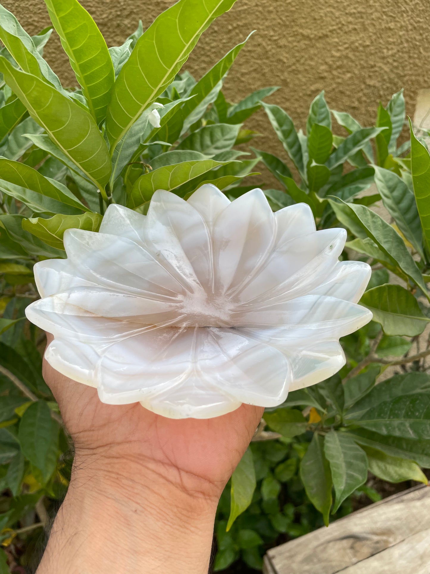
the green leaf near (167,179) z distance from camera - 32.1 cm
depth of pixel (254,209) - 34.8 cm
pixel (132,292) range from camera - 35.1 cm
